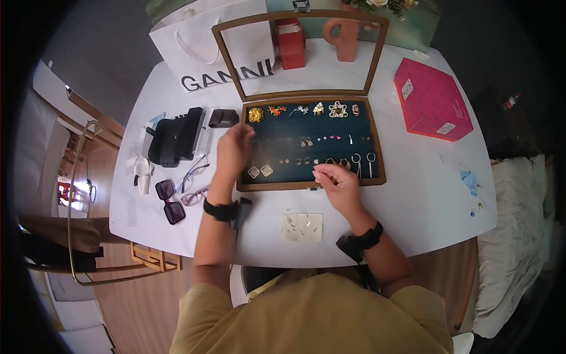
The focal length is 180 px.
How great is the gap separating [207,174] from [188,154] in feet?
0.293

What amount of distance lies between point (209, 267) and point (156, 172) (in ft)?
1.294

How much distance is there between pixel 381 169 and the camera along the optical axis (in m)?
0.392

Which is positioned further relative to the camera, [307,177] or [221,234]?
[307,177]

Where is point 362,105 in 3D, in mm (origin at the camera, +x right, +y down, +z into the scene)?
(199, -204, 445)

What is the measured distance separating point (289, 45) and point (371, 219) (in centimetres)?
54.9

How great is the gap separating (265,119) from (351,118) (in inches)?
9.09

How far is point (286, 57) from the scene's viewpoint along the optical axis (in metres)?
0.487

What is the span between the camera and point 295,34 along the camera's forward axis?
1.434ft

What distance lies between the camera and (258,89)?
0.492 metres

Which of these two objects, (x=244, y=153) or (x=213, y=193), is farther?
(x=244, y=153)

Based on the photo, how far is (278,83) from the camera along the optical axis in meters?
0.498

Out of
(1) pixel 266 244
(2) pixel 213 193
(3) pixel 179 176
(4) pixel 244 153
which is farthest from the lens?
(3) pixel 179 176

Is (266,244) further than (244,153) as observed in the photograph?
Yes

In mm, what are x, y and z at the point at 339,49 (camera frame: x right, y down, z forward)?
(163, -440, 478)

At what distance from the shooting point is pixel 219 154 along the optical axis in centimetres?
34.1

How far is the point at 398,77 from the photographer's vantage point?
44.6cm

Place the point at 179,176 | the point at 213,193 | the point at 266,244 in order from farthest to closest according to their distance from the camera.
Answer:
the point at 179,176
the point at 266,244
the point at 213,193

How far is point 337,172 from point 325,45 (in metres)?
0.546

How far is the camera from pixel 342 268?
0.451 meters

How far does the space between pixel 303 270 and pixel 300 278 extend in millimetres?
35

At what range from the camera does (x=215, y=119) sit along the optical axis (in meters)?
0.445

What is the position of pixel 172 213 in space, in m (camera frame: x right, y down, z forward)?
(-0.347, 0.100, 0.437)
